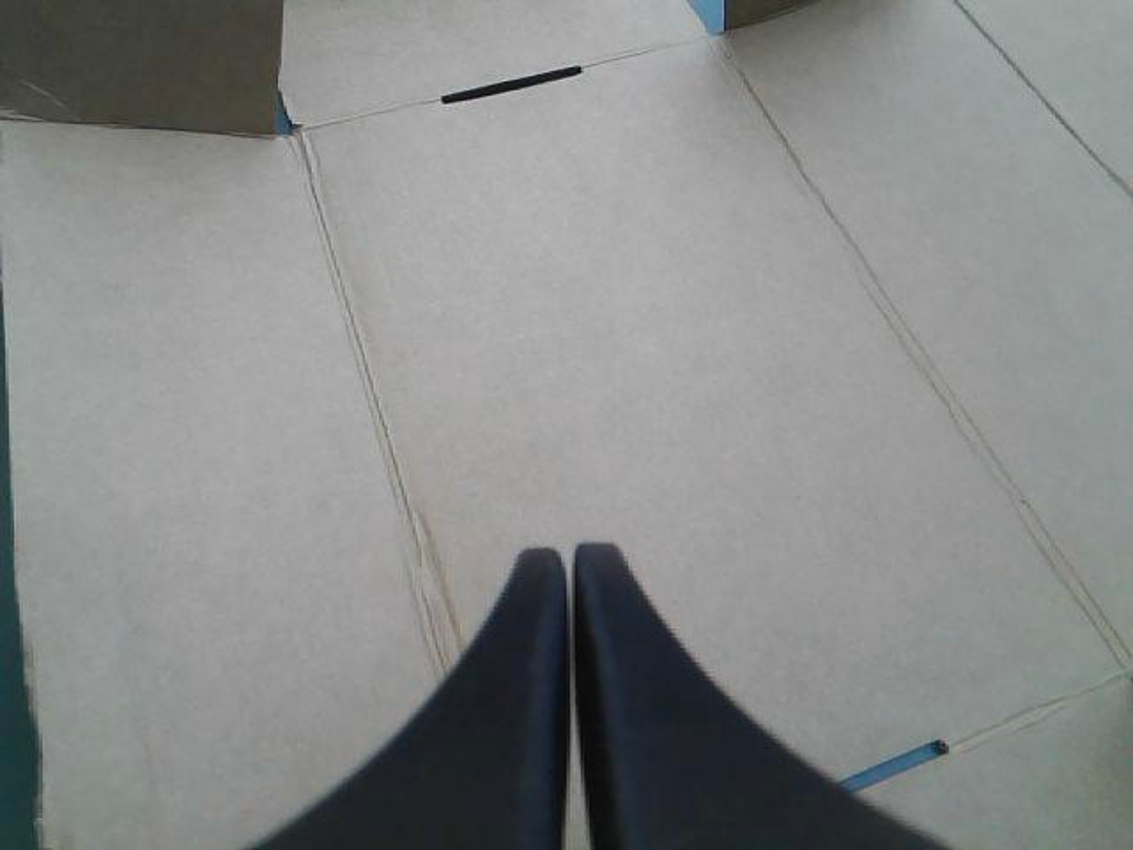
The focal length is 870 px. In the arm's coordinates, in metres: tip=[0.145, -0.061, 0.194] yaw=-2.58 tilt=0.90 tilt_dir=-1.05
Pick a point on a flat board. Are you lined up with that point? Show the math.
Flat board: at (622, 319)
Spot straight below the gripper: (544, 778)
Gap right in the picture ≈ 0.036 m
Gap up in the picture ≈ 0.178 m
Picture right, in the arm's axes = (cos(yaw), sin(yaw)) = (cos(-2.58), sin(-2.58)) = (-0.846, -0.533)
Picture up, in the arm's axes = (-sin(yaw), cos(yaw)) = (0.533, -0.846)
Move = gap right × picture right + gap up × picture up = 0.036 × (-0.846, -0.533) + 0.178 × (0.533, -0.846) = (0.064, -0.170) m
Goal = tip + move = (0.145, -0.061) + (0.064, -0.170) = (0.209, -0.231) m
Distance to move = √(0.064² + (-0.170)²) = 0.182 m
Lined up (within 0.02 m)? 0.182 ≥ 0.02, so no
